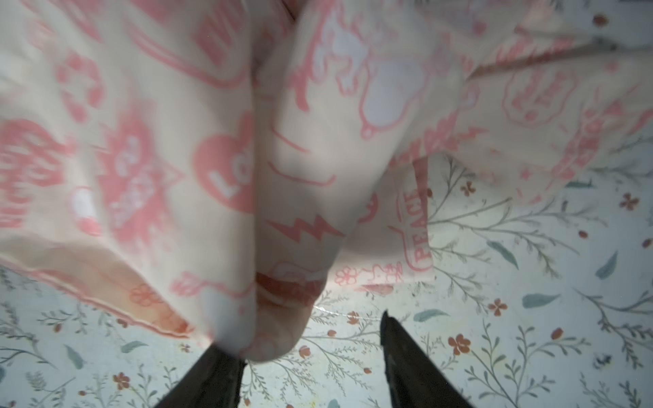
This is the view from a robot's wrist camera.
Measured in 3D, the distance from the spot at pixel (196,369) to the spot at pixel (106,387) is 28 centimeters.
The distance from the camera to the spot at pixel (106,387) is 23 centimeters.
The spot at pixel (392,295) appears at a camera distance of 21 centimeters.
